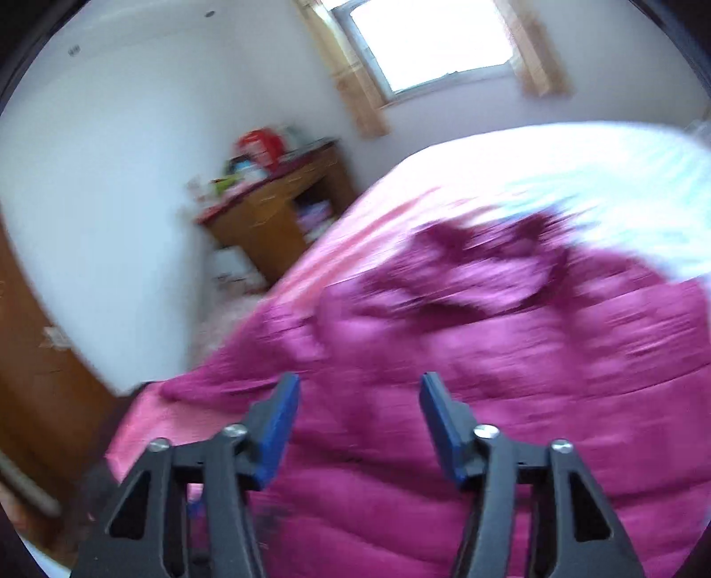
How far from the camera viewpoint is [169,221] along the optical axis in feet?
4.35

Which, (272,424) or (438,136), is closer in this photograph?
(272,424)

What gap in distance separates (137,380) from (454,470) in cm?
174.2

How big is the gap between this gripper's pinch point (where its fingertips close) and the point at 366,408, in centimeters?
7.1

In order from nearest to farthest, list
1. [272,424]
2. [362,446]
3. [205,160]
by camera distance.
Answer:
[272,424]
[362,446]
[205,160]

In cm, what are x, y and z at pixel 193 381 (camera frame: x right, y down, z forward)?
(-21.7, 10.2, 30.3)

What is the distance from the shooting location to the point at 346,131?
1.73 meters

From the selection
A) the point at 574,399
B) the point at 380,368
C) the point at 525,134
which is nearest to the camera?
the point at 574,399

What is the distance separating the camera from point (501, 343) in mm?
184

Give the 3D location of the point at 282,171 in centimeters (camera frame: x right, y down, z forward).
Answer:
(-45.4, -79.3, 145.9)

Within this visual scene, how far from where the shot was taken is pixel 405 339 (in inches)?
8.90

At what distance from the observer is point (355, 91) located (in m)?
1.40

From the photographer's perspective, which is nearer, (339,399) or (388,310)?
(339,399)

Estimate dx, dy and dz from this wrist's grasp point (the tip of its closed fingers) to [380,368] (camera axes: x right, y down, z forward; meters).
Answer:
(0.017, 0.015, 0.084)

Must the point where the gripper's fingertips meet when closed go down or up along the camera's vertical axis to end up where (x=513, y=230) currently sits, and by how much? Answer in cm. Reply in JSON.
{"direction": "up", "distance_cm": 12.2}

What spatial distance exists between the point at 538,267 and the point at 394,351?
0.16 metres

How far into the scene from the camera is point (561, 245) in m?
0.21

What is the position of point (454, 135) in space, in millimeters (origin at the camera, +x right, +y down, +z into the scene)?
(630, -1104, 1468)

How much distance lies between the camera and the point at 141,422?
296 mm

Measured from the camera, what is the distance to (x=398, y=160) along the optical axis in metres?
1.75

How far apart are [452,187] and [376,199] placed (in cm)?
19.2

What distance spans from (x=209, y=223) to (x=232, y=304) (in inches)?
21.02

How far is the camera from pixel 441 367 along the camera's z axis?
0.634ft

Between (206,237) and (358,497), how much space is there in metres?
1.80

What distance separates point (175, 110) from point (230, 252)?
3.884 ft

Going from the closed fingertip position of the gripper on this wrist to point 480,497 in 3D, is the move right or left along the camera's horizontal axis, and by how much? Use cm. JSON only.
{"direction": "right", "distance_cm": 2.8}

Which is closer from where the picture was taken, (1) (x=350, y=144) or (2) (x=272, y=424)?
(2) (x=272, y=424)
